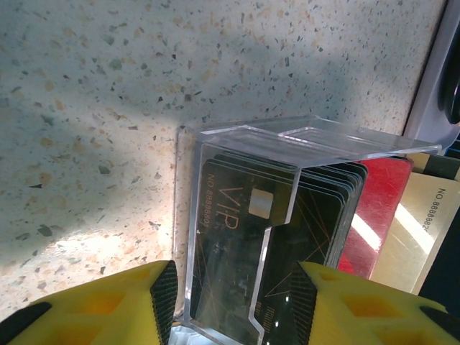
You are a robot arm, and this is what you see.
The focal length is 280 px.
The distance between the lens and the tray at (302, 144) is 0.118 m.
The sideways correction needed to align the end effector with the tray at (302, 144) is 0.028 m right.
